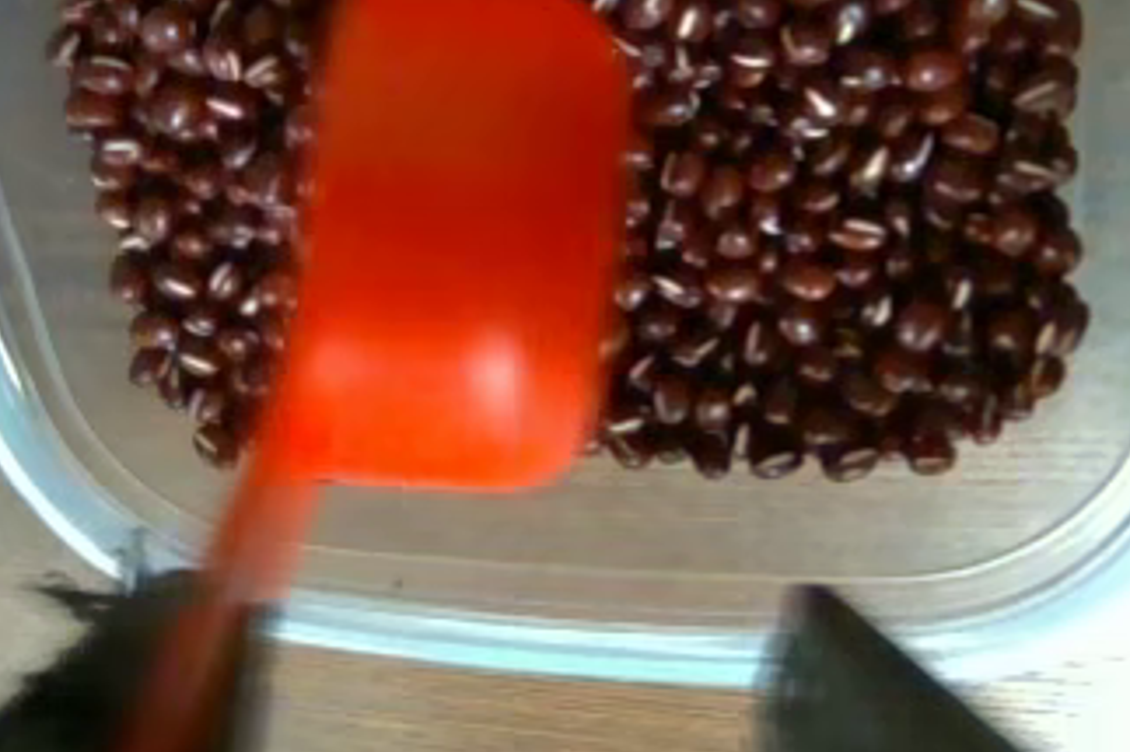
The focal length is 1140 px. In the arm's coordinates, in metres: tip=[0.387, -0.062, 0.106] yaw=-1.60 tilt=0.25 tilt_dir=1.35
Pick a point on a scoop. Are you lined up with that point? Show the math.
Scoop: at (439, 379)
Going straight down, the gripper lands at: (628, 284)
Gap right in the image ≈ -0.014 m
Gap up in the image ≈ 0.007 m, ignoring height (the point only appears below the landing spot because of the viewpoint)
Image right, in the arm's axes = (cos(yaw), sin(yaw)) = (cos(-1.60), sin(-1.60)) = (-0.029, -1.000)
Image up, in the arm's axes = (-sin(yaw), cos(yaw)) = (1.000, -0.029)
Move = gap right × image right + gap up × image up = -0.014 × (-0.029, -1.000) + 0.007 × (1.000, -0.029) = (0.007, 0.014) m
New position = tip + move = (0.387, -0.062) + (0.007, 0.014) = (0.394, -0.048) m
Length of the move = √(0.007² + 0.014²) = 0.016 m
Lined up (within 0.02 m)? 0.016 < 0.02, so yes
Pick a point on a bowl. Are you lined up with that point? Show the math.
Bowl: at (610, 575)
Going straight down, the gripper lands at: (628, 284)
Gap right in the image ≈ 0.002 m
Gap up in the image ≈ -0.034 m
Image right, in the arm's axes = (cos(yaw), sin(yaw)) = (cos(-1.60), sin(-1.60)) = (-0.029, -1.000)
Image up, in the arm's axes = (-sin(yaw), cos(yaw)) = (1.000, -0.029)
Move = gap right × image right + gap up × image up = 0.002 × (-0.029, -1.000) + (-0.034) × (1.000, -0.029) = (-0.034, -0.001) m
New position = tip + move = (0.387, -0.062) + (-0.034, -0.001) = (0.353, -0.063) m
Length of the move = √((-0.034)² + (-0.001)²) = 0.034 m
Lined up (within 0.02 m)? 0.034 ≥ 0.02, so no
